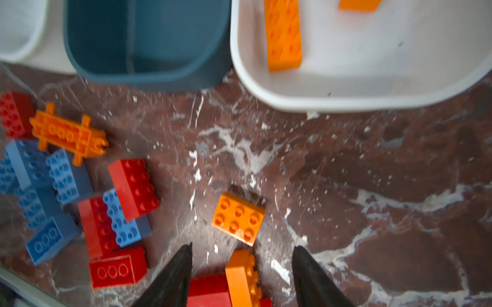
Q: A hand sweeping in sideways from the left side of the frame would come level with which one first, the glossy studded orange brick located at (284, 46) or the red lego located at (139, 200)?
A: the red lego
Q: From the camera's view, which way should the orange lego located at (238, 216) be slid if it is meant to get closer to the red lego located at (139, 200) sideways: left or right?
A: left
